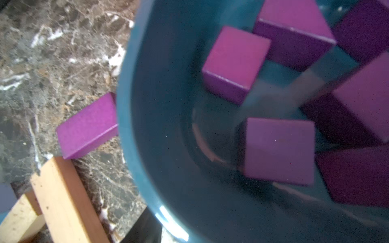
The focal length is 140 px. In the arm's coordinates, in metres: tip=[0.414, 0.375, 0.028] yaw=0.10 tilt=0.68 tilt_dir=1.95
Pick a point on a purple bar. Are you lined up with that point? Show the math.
Purple bar: pixel (88, 125)
Where the gripper would land, going straight down: (194, 200)
Error right in the image ≈ -0.084 m
Error up in the image ≈ 0.051 m
Image right, in the arm's axes = (cos(yaw), sin(yaw)) = (cos(0.10), sin(0.10)) = (0.995, 0.100)
Image up, in the arm's axes = (-sin(yaw), cos(yaw)) = (-0.100, 0.995)
Move = error right * image right + error up * image up = -0.084 * (0.995, 0.100) + 0.051 * (-0.100, 0.995) = (-0.089, 0.042) m
Target = tip + move = (0.414, 0.375) + (-0.089, 0.042) = (0.325, 0.417) m
Distance to move = sqrt((-0.089)^2 + 0.042^2) = 0.098 m
Lined up (within 0.02 m)? 0.098 >= 0.02, so no
